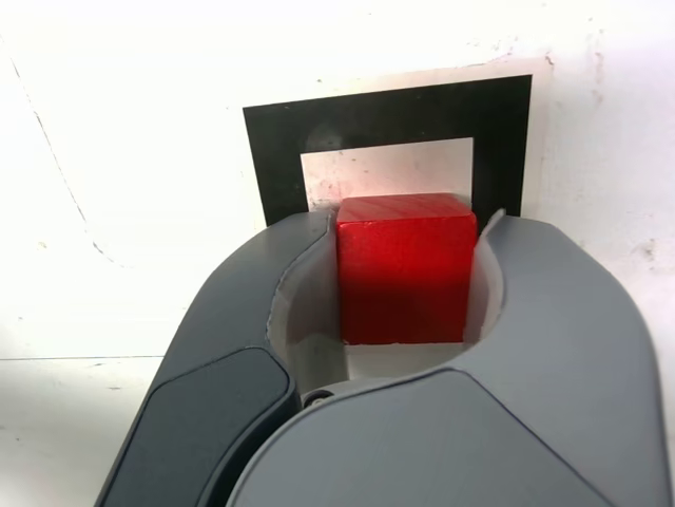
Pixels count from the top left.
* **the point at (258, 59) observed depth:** 137 millimeters
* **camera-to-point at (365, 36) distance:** 131 millimeters
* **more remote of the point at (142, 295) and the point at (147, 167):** the point at (142, 295)
